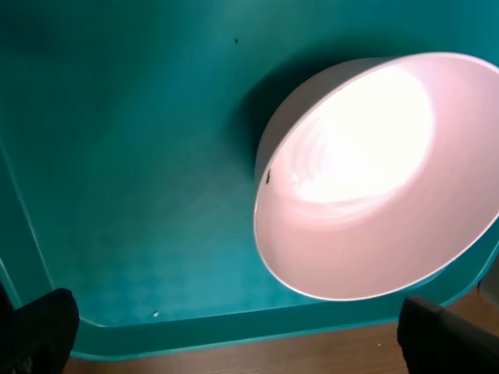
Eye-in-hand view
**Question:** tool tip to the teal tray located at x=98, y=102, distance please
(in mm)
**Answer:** About 107 mm.

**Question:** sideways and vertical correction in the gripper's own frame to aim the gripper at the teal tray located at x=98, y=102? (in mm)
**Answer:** 61 mm left and 41 mm up.

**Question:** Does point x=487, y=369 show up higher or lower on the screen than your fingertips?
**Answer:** Lower.

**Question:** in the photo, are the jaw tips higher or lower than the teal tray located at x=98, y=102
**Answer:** Lower.

